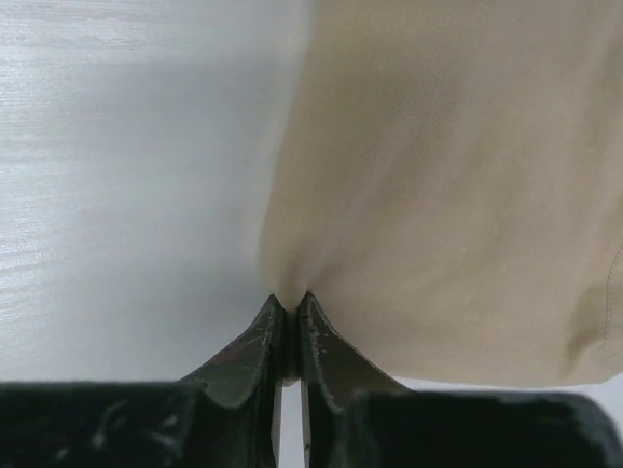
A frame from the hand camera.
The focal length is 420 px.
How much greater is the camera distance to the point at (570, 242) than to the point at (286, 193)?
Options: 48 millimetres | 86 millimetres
48 millimetres
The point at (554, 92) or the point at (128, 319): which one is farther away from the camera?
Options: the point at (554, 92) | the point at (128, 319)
the point at (554, 92)
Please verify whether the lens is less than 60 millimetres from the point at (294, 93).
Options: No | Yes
No
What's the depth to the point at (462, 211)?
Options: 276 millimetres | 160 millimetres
160 millimetres
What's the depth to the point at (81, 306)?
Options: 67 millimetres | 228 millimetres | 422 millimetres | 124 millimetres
124 millimetres
